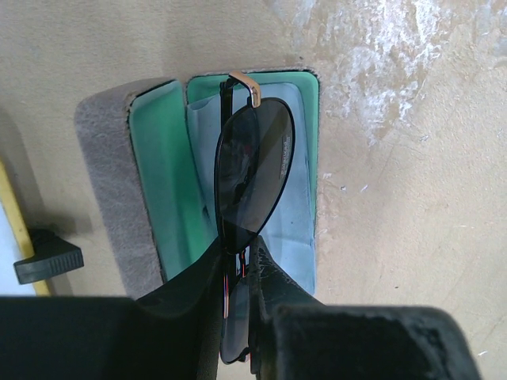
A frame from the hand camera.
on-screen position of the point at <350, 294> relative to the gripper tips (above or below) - Below
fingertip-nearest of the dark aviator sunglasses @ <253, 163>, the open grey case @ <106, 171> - The dark aviator sunglasses
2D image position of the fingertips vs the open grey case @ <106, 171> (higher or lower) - Lower
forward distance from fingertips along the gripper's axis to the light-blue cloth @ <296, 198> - 37 mm
